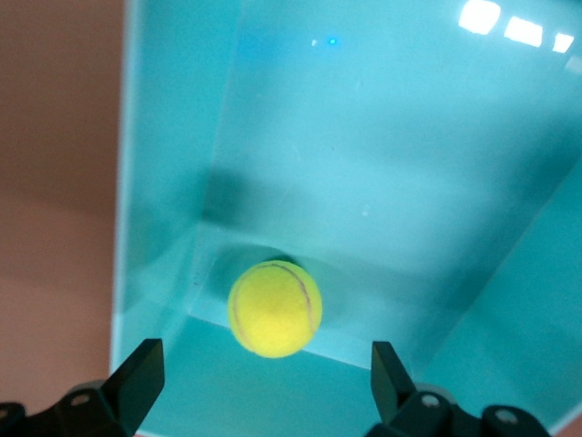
Prompt: how much deeper in the frame is the blue bin at pixel (383, 163) than the surface at (125, 249)
Answer in millimeters. Number only.
Response: 60

Prompt: Depth estimate for the yellow-green tennis ball at pixel (274, 307), please. Answer in millimeters. Number only.
Response: 228

Prompt: the surface at (488, 375) or the surface at (134, 255) nearer to camera
Response: surface at (134, 255)

